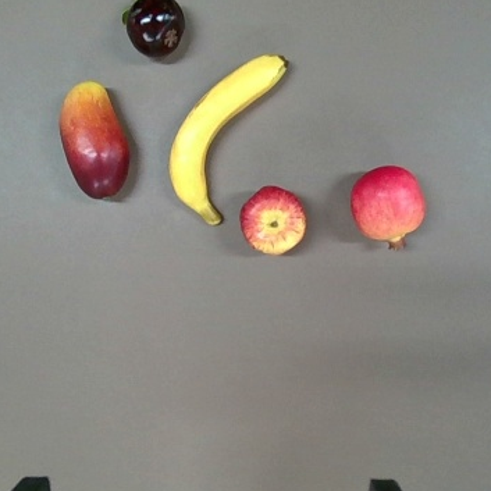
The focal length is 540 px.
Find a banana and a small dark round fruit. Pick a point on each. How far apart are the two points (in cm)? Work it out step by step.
Banana: pixel (256, 75), depth ≈ 55.9 cm
Small dark round fruit: pixel (153, 18), depth ≈ 53.7 cm
Offset in the image plane ≈ 11.5 cm
Depth offset = 55.9 − 53.7 = 2.2 cm
Distance = √(offset in the image plane² + depth offset²) = √(11.5² + 2.2²) = 11.7 cm
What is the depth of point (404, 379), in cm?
64.5
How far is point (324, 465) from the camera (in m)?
0.670
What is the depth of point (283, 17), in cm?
57.9
